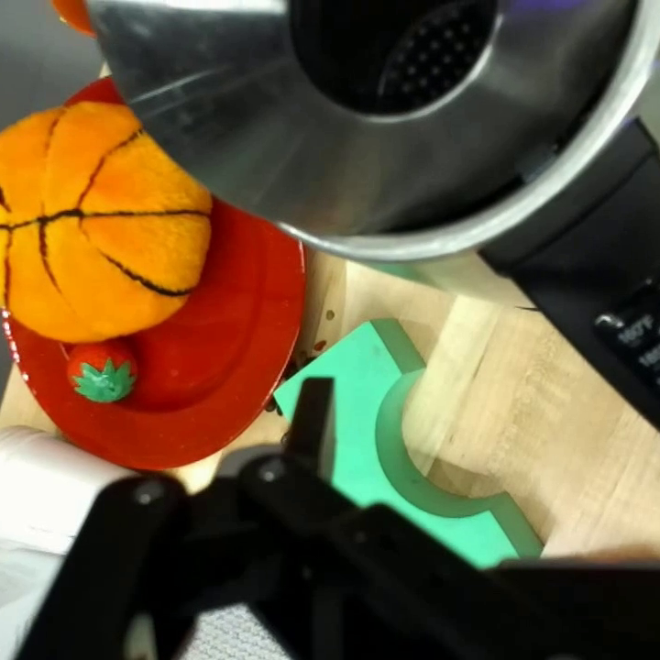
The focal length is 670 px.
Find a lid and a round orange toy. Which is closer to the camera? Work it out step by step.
Lid: at (358, 115), depth ≈ 13.9 cm
Round orange toy: at (90, 212), depth ≈ 35.4 cm
Comparison: 13.9 < 35.4
Answer: lid
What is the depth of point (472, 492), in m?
0.38
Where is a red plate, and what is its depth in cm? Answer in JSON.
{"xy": [212, 356], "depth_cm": 43.5}
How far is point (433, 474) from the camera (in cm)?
38.5
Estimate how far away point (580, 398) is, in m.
0.35
